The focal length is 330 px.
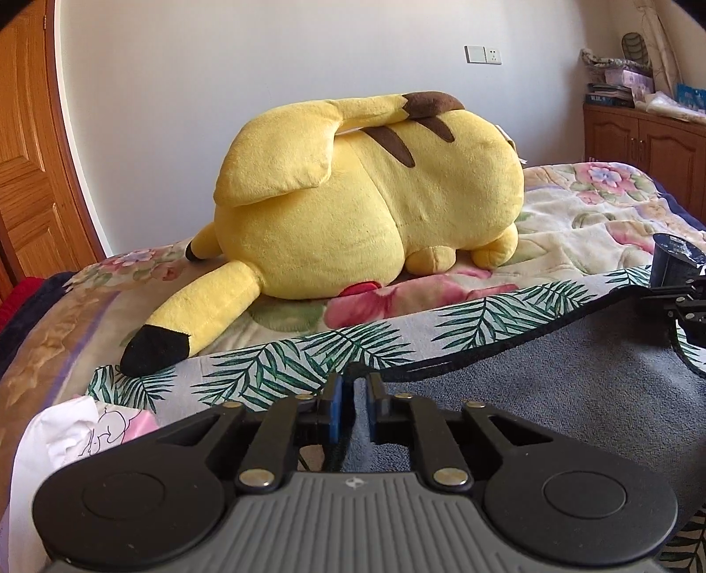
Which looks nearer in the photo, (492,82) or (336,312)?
(336,312)

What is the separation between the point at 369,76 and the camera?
106.0 centimetres

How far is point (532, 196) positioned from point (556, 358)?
1.531ft

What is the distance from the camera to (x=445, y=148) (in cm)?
32.3

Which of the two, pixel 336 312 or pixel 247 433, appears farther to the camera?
pixel 336 312

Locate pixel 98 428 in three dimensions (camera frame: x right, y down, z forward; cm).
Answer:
(-14.7, 7.0, 13.3)

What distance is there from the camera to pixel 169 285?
452 mm

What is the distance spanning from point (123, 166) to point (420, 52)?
1.36 metres

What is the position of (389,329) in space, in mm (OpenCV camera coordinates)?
(27, 19, 269)

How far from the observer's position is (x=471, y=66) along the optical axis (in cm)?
104.5

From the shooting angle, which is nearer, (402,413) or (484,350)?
(402,413)

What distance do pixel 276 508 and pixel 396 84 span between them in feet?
4.57

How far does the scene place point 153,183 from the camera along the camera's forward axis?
46.03 inches

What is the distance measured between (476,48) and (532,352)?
4.666 feet

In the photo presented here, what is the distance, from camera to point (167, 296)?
1.385 feet

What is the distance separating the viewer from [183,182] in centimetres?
119.7

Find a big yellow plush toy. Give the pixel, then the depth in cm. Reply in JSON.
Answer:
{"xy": [361, 195], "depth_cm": 32.2}

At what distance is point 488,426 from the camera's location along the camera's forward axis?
0.258 ft
